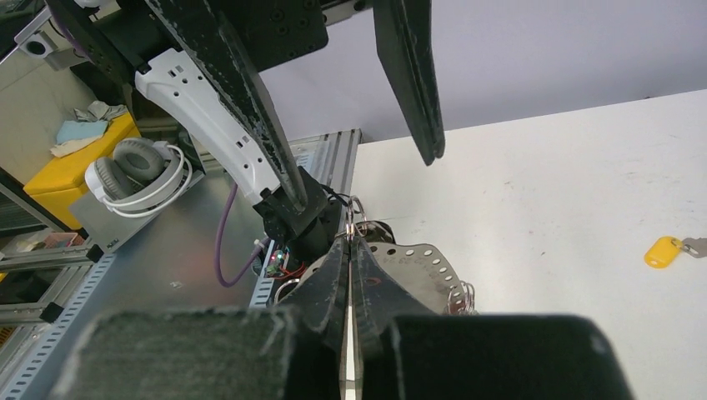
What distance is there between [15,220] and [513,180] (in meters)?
3.01

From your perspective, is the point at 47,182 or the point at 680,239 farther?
the point at 47,182

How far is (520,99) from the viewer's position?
66.3 centimetres

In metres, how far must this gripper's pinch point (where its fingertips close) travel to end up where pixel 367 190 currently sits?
0.47

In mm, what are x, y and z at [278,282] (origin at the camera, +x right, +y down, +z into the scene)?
(-113, 118, 533)

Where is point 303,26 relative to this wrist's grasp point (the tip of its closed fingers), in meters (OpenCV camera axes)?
(-0.022, -0.099, 0.016)

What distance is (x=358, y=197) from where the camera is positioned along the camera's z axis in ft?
2.01

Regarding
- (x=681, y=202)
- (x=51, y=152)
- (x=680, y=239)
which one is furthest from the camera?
(x=51, y=152)

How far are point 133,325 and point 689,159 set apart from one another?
0.66 m

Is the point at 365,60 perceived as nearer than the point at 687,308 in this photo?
No

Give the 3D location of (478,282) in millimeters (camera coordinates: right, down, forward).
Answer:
(154, 99, 447)

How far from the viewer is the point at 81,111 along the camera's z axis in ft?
7.70

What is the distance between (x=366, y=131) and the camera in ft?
2.49

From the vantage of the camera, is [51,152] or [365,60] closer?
[365,60]

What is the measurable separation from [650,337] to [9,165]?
278.8 centimetres

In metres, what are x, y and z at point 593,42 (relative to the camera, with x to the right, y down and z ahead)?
(0.390, -0.262, 0.582)

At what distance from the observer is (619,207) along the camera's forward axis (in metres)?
0.47

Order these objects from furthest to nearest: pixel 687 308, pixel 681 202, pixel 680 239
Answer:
pixel 681 202
pixel 680 239
pixel 687 308

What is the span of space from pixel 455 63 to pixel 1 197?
277.8cm

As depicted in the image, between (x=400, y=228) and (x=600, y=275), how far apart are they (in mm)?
254

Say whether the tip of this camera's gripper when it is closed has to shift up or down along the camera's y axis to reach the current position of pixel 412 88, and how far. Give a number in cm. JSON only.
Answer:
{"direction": "up", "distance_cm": 6.0}

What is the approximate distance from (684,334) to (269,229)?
18.27 inches

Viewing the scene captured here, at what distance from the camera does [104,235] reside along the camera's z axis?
0.71m

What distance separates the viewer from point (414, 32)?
12.5 centimetres

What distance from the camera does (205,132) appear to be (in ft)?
1.35

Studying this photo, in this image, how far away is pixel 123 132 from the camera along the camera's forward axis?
2164 mm

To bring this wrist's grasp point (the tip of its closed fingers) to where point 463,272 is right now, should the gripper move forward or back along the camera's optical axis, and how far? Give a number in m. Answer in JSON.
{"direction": "forward", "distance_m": 0.313}
